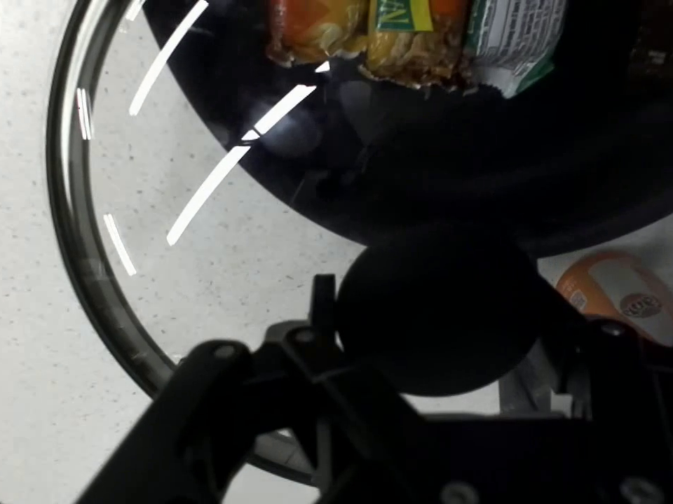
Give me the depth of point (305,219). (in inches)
11.8 inches.
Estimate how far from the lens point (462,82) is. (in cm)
23.9 centimetres.
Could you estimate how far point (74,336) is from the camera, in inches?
13.6 inches.
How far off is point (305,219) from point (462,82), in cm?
11.5 centimetres.
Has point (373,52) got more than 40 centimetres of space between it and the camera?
No.
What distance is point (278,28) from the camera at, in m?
0.221 metres.
